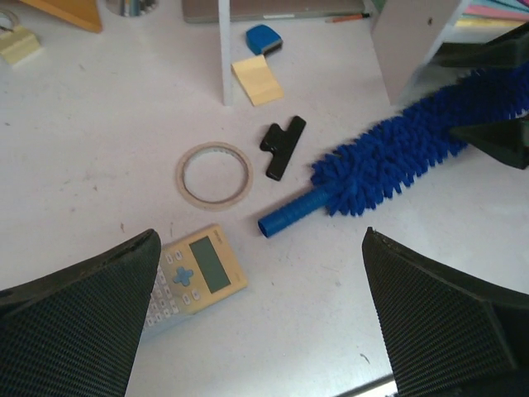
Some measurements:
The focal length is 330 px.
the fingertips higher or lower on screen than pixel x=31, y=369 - higher
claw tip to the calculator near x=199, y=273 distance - 21.5 cm
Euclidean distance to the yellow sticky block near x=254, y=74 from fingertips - 37.6 cm
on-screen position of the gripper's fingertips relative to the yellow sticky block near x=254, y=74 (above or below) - below
